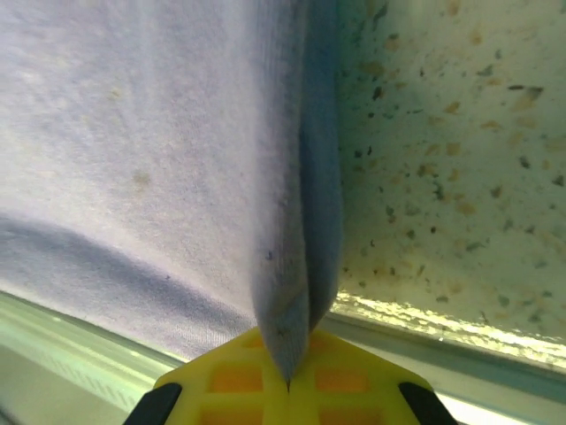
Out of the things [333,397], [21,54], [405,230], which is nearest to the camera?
[333,397]

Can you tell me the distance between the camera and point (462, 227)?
7.4 centimetres

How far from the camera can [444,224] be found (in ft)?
0.249

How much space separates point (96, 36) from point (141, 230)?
0.197 feet

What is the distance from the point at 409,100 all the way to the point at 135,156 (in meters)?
0.080

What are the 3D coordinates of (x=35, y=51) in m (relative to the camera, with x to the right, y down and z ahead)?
(-0.076, -0.050, 0.105)

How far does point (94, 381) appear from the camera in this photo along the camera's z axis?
9.44 inches

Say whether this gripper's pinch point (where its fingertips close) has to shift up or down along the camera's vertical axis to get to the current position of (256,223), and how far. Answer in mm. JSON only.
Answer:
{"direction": "up", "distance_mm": 33}

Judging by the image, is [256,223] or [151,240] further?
[151,240]

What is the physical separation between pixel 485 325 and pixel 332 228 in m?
0.044

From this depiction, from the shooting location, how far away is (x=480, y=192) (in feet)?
0.226

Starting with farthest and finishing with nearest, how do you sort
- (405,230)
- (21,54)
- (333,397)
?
(21,54) > (405,230) > (333,397)

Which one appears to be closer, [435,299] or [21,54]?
[435,299]

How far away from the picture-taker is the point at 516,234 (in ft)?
0.228

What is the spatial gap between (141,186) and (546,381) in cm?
12.3

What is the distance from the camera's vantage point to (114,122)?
10.5 centimetres

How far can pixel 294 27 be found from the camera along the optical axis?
0.219ft

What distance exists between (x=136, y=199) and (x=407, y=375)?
0.094m

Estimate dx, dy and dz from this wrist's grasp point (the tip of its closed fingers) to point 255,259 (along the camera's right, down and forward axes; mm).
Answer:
(-9, -23, 1)

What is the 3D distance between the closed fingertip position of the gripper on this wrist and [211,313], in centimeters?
4.0

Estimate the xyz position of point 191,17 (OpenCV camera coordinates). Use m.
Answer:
(-0.021, -0.044, 0.076)

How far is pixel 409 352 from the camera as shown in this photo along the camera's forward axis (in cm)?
9.9

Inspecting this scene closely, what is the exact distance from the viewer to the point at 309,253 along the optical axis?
0.287 feet

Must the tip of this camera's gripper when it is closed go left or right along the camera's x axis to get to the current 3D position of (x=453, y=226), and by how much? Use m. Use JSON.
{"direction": "right", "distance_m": 0.035}

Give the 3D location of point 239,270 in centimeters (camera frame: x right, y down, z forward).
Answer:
(-1.4, 1.7, 10.5)

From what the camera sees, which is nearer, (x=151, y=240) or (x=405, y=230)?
(x=405, y=230)
